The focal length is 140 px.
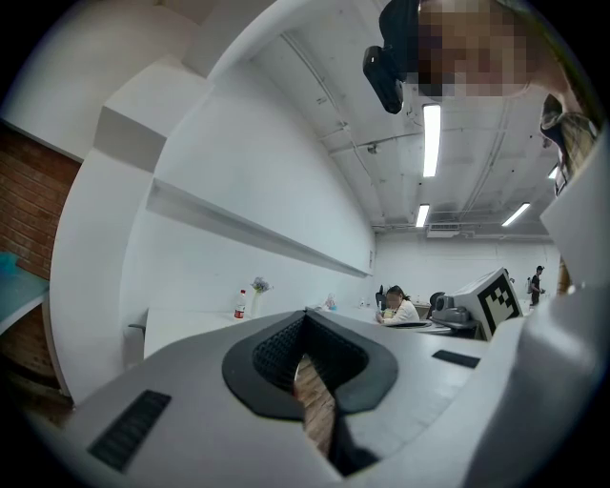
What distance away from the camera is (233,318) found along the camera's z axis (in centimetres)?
86.8

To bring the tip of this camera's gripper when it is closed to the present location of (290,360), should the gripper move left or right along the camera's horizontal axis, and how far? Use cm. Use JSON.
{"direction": "left", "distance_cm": 1.8}

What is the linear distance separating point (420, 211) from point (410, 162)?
44.60 inches

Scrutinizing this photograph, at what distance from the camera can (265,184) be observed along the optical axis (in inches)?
43.67

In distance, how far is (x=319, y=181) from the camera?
1.83m

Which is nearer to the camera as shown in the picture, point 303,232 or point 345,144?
point 303,232

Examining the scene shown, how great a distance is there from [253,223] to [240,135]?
0.70m

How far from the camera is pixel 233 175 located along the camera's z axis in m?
0.89

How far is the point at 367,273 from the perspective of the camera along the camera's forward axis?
12.563 feet

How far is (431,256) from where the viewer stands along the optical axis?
3829 millimetres

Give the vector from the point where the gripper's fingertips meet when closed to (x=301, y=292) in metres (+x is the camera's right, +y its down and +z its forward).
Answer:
(-0.045, 0.563, 1.602)

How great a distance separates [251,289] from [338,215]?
1.74 metres

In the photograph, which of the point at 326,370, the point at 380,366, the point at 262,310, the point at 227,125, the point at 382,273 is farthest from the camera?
the point at 382,273

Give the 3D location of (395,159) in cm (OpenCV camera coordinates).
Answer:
(166.1, -152.0, 217.6)

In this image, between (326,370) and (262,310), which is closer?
(326,370)

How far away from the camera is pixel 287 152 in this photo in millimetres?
1324

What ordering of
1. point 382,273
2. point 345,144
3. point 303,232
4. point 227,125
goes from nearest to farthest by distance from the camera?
point 227,125
point 303,232
point 345,144
point 382,273

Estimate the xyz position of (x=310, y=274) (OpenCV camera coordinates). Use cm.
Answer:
(7.4, 43.6, 187.3)

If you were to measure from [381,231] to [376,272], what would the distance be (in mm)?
1453

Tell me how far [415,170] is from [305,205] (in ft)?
8.21

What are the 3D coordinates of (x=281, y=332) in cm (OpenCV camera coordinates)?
(-1.5, 5.7, 8.2)

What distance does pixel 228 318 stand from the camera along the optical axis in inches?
33.43

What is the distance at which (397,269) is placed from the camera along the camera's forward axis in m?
4.29

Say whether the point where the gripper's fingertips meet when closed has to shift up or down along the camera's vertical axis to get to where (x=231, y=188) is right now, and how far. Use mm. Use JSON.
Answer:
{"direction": "up", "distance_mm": 417}

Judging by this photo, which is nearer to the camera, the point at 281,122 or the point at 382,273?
the point at 281,122

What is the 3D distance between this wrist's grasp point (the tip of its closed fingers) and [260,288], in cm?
99.8

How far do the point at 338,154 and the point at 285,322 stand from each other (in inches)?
104.05
